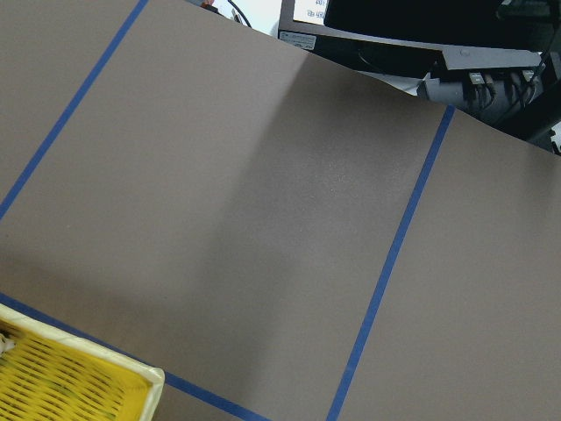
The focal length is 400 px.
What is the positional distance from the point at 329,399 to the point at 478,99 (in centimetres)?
43.2

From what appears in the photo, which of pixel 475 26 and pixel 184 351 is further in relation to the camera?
pixel 475 26

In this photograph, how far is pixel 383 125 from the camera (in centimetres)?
48.0

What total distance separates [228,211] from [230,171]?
0.047 meters

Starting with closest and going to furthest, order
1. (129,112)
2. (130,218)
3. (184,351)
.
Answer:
(184,351) < (130,218) < (129,112)

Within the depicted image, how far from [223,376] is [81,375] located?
0.133m

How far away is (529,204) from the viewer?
46.6 centimetres

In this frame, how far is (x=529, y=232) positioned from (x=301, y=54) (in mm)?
339

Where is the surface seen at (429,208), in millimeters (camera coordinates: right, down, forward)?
(169, -1, 457)

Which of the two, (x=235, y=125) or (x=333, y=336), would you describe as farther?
(x=235, y=125)

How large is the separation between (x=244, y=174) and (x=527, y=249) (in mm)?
327

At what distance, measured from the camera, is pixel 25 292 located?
0.408 m

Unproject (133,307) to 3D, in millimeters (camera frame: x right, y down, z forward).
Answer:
(-149, 100, 411)

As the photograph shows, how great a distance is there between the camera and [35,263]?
41.6 centimetres

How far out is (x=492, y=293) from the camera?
17.19 inches

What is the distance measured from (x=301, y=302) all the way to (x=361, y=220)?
0.112 m

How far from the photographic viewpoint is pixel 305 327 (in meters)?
0.416

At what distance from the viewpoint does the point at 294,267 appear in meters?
0.432

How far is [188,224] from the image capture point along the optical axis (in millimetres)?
437

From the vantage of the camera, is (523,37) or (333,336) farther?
(523,37)

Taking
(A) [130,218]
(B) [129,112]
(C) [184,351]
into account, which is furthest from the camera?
(B) [129,112]

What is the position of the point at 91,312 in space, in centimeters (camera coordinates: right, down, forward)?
(-19.1, 10.4, 40.7)

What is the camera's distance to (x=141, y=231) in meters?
0.432
